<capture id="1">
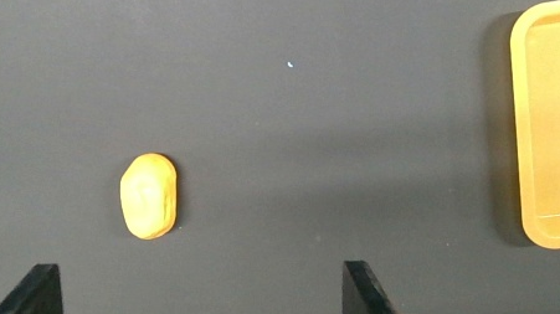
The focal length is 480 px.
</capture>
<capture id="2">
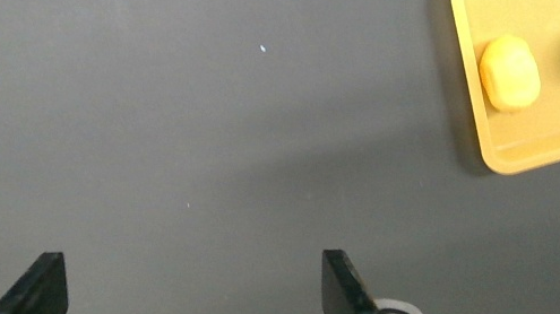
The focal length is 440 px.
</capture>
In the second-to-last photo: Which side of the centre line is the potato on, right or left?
Left
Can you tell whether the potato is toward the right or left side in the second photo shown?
Right
